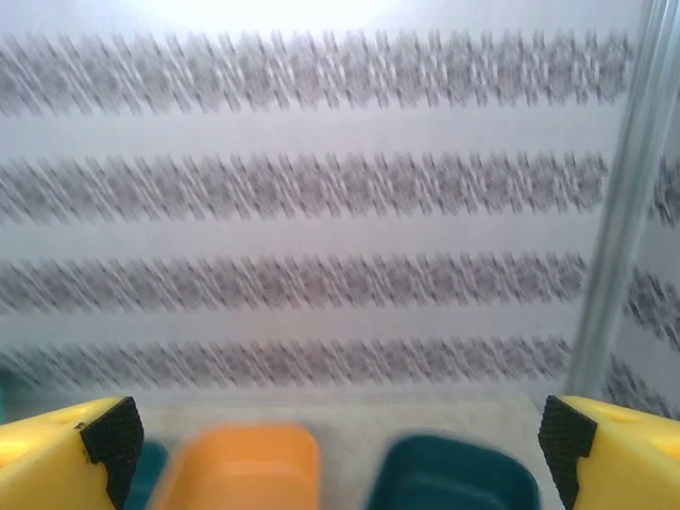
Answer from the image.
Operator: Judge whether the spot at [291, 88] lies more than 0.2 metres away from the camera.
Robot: yep
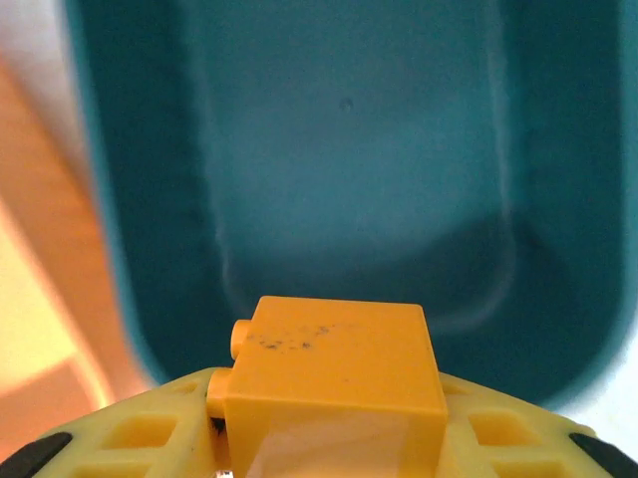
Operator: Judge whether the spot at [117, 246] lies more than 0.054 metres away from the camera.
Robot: yep
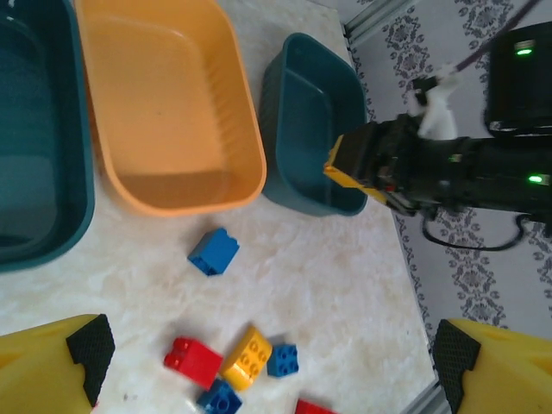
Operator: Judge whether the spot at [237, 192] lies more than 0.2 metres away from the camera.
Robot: yep
